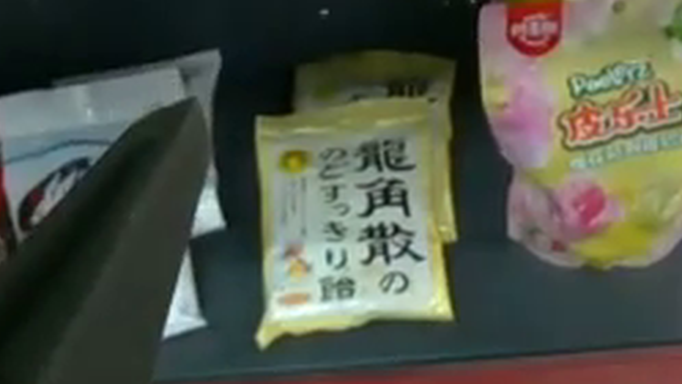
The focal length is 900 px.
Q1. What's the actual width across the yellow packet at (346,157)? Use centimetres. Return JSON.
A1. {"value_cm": 12.2}

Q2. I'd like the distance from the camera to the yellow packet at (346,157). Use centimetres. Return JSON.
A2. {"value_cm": 67.0}

